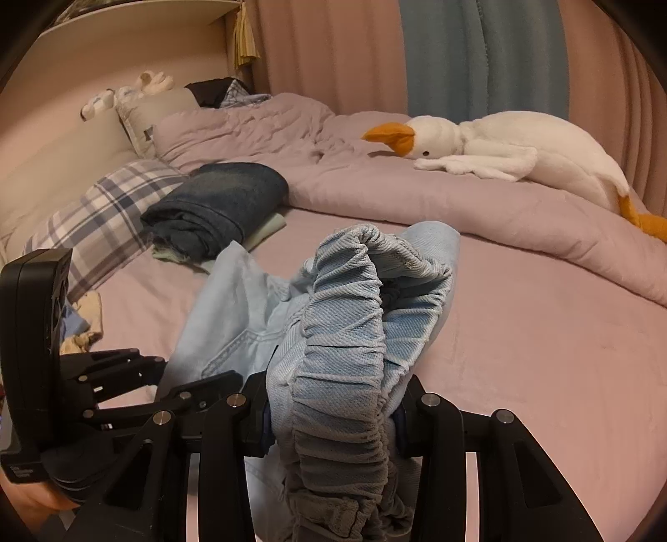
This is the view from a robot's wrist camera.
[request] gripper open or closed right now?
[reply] Closed on the fabric
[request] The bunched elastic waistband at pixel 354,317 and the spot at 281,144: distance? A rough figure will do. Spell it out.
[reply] Seven hundred seventy-nine millimetres.
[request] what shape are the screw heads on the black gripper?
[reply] They're round.
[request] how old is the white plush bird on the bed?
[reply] Can't tell its age from the photo.
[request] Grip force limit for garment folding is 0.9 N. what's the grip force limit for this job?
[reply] The grip force limit is 0.9 N.
